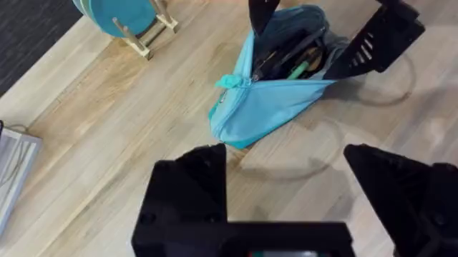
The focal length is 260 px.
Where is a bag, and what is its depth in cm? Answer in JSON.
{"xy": [258, 104], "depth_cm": 33.3}
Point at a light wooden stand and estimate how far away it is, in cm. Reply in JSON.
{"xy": [139, 43], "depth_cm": 42.1}
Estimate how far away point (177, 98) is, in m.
0.427
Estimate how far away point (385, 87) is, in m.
0.388
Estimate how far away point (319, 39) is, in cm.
38.5
